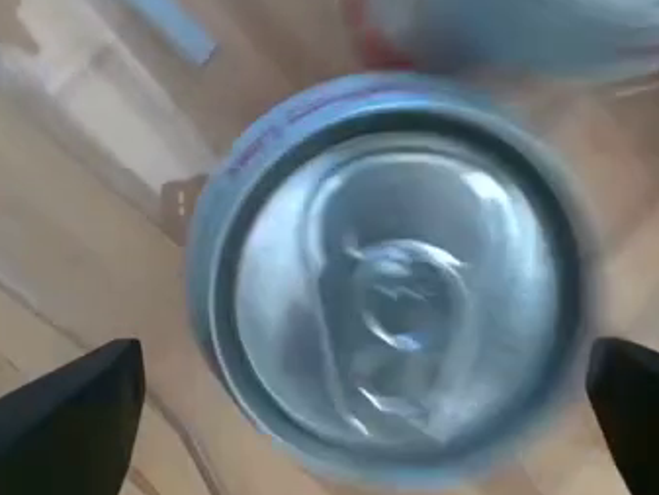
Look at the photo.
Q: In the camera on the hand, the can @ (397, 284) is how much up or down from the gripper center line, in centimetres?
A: up: 2.1 cm
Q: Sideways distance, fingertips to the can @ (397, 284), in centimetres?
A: right: 0.1 cm
